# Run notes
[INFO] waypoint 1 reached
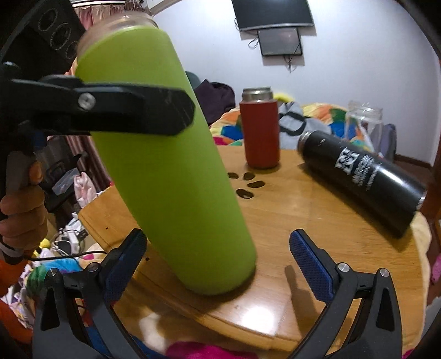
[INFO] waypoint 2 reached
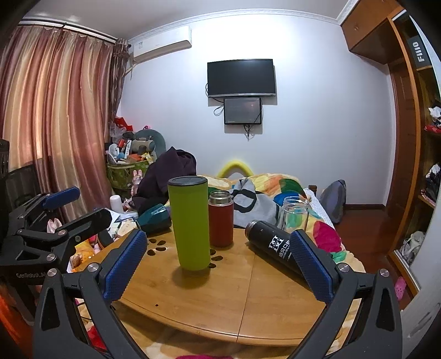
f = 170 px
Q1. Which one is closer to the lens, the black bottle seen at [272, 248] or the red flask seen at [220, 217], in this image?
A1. black bottle

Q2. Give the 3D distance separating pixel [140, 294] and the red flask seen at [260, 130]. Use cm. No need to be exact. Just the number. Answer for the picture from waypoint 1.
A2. 30

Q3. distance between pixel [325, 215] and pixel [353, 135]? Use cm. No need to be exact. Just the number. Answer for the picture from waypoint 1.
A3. 14

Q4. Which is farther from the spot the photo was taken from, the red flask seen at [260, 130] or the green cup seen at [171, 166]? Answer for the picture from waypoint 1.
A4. red flask

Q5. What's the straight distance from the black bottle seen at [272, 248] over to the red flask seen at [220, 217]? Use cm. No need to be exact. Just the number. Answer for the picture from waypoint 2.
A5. 13

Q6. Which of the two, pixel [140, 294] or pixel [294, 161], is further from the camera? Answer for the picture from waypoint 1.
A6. pixel [294, 161]

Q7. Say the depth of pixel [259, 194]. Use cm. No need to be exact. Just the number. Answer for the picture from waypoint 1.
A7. 22

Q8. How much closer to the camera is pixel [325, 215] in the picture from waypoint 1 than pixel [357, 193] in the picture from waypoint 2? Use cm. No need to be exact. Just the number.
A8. 147

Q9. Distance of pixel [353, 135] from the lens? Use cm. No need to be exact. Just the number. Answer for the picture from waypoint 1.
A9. 19

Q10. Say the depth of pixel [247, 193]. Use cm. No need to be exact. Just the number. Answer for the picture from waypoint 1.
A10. 22

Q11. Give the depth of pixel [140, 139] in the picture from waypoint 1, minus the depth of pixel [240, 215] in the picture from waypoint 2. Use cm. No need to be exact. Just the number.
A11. -56

